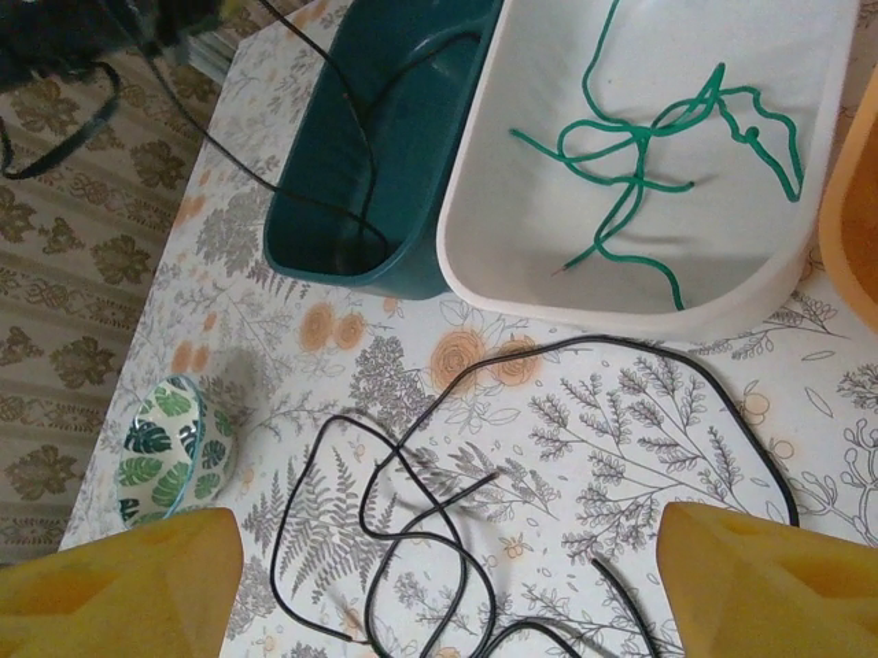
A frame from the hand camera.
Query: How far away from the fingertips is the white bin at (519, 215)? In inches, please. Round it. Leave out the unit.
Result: 10
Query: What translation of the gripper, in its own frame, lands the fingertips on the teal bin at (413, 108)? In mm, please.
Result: 21 left, 51 up, 387 forward
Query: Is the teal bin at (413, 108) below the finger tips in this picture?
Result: no
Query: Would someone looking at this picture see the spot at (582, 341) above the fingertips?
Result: yes
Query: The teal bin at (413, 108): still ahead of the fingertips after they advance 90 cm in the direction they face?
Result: no
